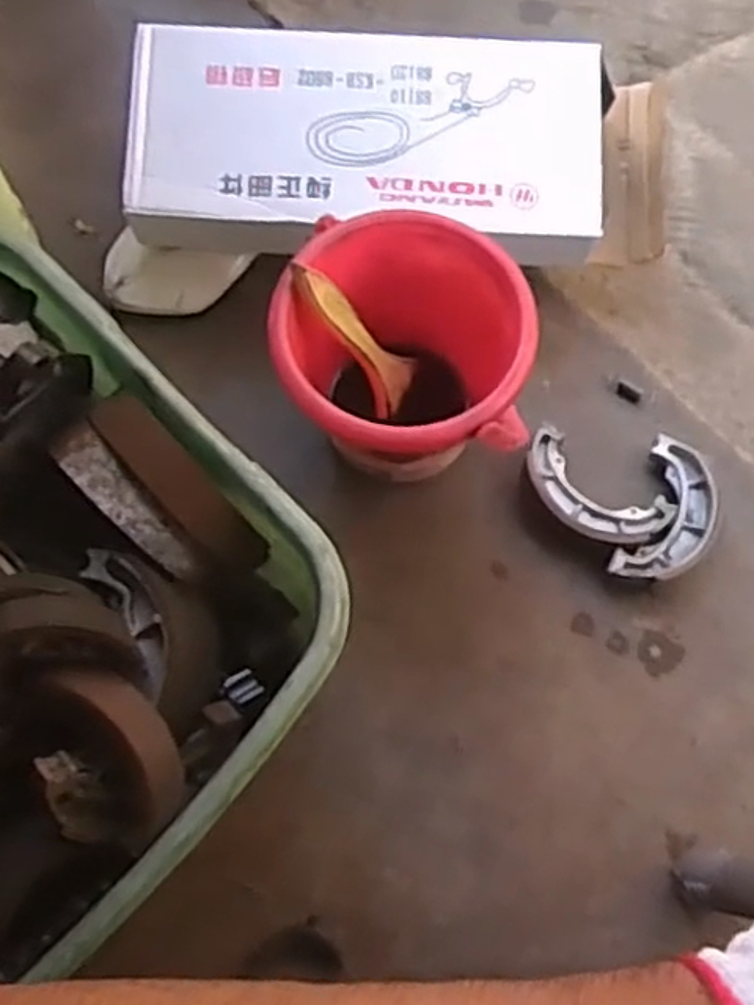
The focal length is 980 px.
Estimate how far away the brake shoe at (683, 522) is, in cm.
64.7
